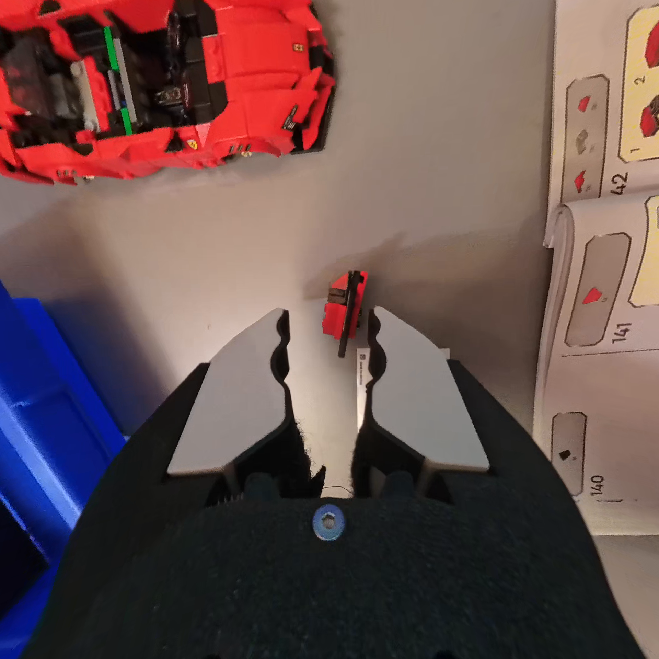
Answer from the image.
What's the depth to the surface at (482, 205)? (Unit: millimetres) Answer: It's roughly 140 mm from the lens.
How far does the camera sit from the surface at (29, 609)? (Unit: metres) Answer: It's about 0.193 m away.
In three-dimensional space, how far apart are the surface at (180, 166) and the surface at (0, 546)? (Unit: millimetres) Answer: Around 303 mm.
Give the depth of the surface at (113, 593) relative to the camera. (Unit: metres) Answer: Roughly 0.042 m.
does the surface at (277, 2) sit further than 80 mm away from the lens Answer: Yes
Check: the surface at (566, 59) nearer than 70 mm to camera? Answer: No
